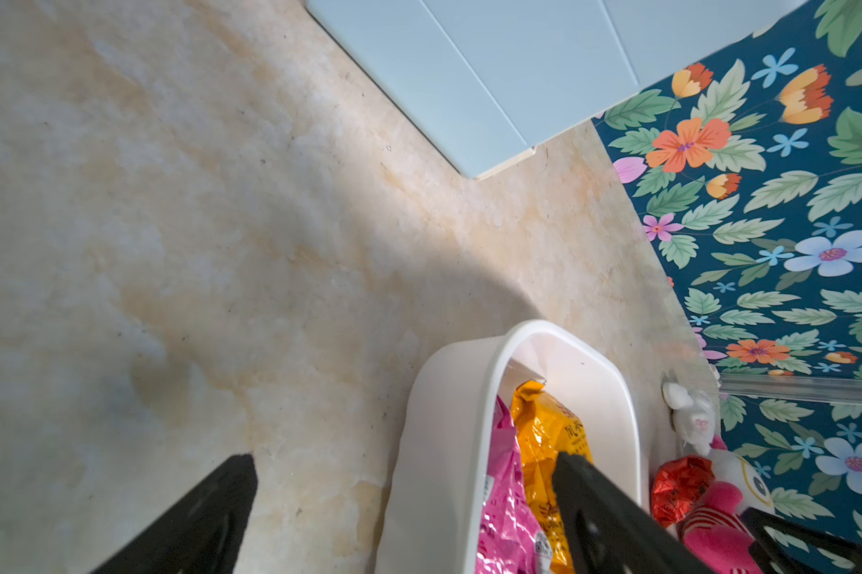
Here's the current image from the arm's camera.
How far do I need to slide sideways to line up with the yellow tea bag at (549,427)? Right: 0.073 meters.
What forward advance puts the fingertips level with the yellow tea bag? 0.061 meters.
